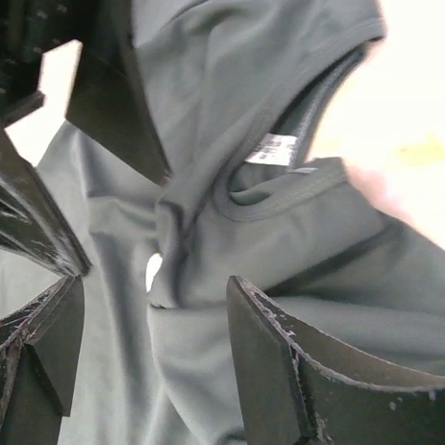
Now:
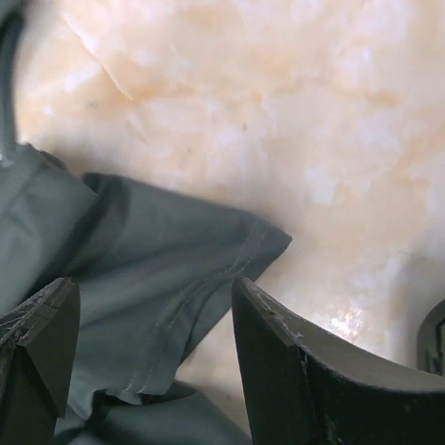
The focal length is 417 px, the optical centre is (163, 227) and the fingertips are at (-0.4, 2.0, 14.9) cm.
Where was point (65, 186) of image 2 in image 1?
[361, 207]
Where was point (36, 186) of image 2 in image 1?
[332, 196]
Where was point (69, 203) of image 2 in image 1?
[356, 223]
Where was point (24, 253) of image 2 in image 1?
[289, 250]
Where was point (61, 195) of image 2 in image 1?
[353, 213]
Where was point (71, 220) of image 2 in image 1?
[349, 240]
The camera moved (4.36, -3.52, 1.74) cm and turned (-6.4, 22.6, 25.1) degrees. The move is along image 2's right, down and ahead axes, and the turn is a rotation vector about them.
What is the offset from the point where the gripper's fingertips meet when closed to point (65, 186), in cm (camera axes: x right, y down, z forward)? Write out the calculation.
Same point in image 1: (361, 207)
Lens distortion: small
Corrected for the turn = (361, 207) rotated by (6.4, -22.6, -25.1) degrees = (156, 122)
Disparity in x = 156 - 65 = 91 px
Pixels from centre = 156 - 163 = -7 px
Depth = (focal length * move right - pixels from centre * move ahead) / disparity = (417 * 4.36 - (-7) * 1.74) / 91 = (1818.12 - (-12.18)) / 91 = 1830.3 / 91 = 20.1 cm
Right of the camera = (x - centre x) * depth / focal length = (65 - 163) * 20.1 / 417 = -4.7 cm
Down from the camera = (y - centre y) * depth / focal length = (186 - 227) * 20.1 / 417 = -2.0 cm
Offset = (right, down, depth) - fingertips = (-4.7, -2.0, 20.1) - (-0.4, 2.0, 14.9) = (-4.3, -4.0, 5.2) cm
Would the fingertips close on that exact spot? no
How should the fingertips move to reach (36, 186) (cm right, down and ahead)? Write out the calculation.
Same point in image 1: (332, 196)
Lens distortion: small
Corrected for the turn = (332, 196) rotated by (6.4, -22.6, -25.1) degrees = (128, 122)
Disparity in x = 128 - 36 = 92 px
Pixels from centre = 128 - 163 = -35 px
Depth = (focal length * move right - pixels from centre * move ahead) / disparity = (417 * 4.36 - (-35) * 1.74) / 92 = (1818.12 - (-60.9)) / 92 = 1879.02 / 92 = 20.4 cm
Right of the camera = (x - centre x) * depth / focal length = (36 - 163) * 20.4 / 417 = -6.2 cm
Down from the camera = (y - centre y) * depth / focal length = (186 - 227) * 20.4 / 417 = -2.0 cm
Offset = (right, down, depth) - fingertips = (-6.2, -2.0, 20.4) - (-0.4, 2.0, 14.9) = (-5.8, -4.0, 5.5) cm
Would the fingertips close on that exact spot? no
